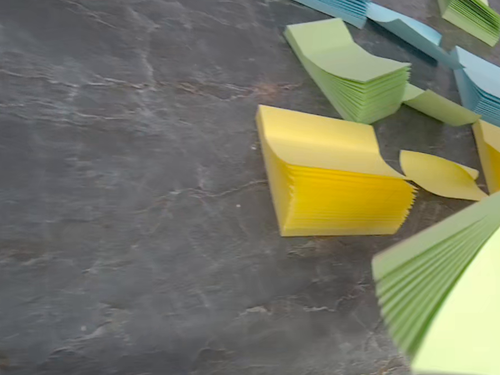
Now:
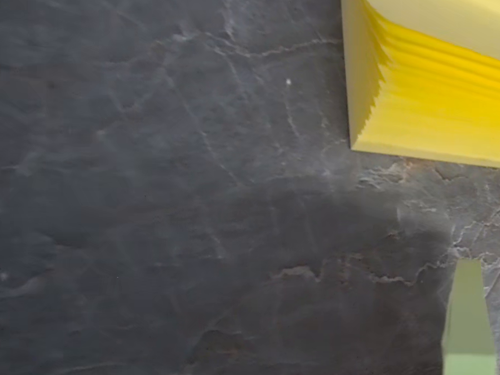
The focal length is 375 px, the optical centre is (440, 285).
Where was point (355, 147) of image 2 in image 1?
[283, 234]
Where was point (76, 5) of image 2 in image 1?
[118, 186]
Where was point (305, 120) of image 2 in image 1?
[250, 224]
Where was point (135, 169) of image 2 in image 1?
[154, 263]
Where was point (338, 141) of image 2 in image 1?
[272, 232]
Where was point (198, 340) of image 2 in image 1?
[197, 356]
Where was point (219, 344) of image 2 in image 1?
[211, 357]
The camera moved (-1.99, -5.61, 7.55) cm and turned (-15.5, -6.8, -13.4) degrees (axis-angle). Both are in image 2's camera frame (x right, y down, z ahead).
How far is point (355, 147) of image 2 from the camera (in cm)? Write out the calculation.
Match in image 1: (283, 234)
Lens distortion: small, but non-square pixels can throw off triangulation
Depth ~ 12.7 cm
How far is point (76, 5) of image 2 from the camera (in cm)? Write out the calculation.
Match in image 1: (118, 186)
Lens distortion: small, but non-square pixels can throw off triangulation
Depth ~ 9.3 cm
